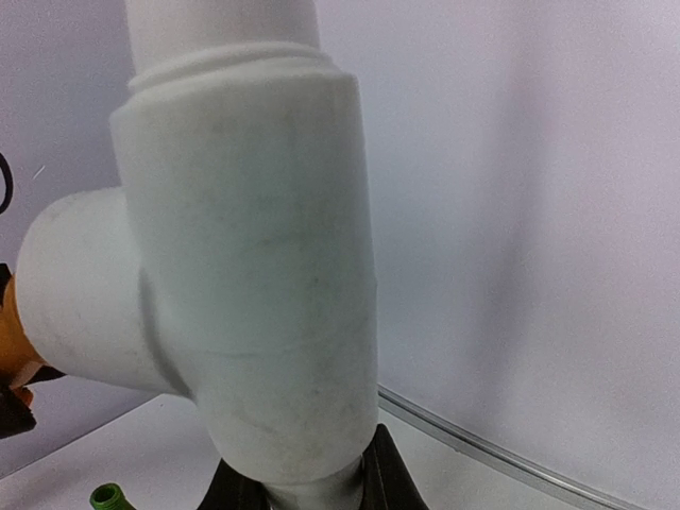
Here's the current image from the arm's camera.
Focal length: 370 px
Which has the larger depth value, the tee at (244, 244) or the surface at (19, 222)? The surface at (19, 222).
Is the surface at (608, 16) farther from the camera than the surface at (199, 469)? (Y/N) N.
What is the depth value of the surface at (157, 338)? 63 mm.
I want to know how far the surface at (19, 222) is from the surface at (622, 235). 778 mm.
